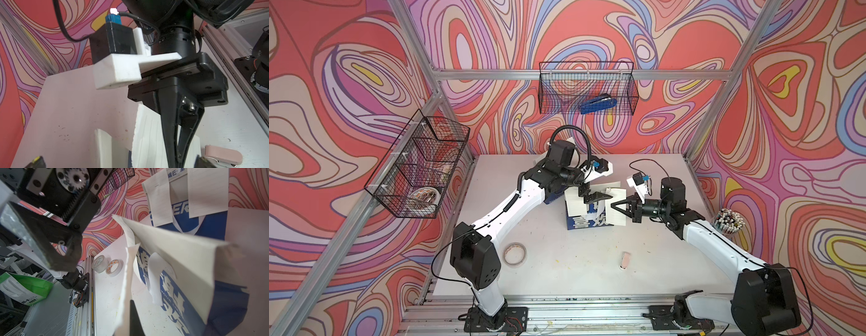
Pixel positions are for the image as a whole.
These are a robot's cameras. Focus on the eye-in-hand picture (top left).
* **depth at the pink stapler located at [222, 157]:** 34 cm.
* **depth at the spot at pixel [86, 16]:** 56 cm.
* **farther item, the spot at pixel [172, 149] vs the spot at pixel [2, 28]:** The spot at pixel [2, 28].
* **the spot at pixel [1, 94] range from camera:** 47 cm.
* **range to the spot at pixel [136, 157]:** 13 cm.
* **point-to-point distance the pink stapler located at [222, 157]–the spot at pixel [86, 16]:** 58 cm.
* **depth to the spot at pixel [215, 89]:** 17 cm.
